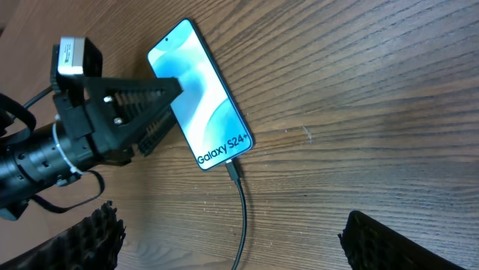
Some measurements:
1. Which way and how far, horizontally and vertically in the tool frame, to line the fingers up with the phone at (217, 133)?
left 2.3 centimeters and down 4.1 centimeters
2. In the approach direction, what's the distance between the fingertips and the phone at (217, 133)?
about 17.5 centimeters
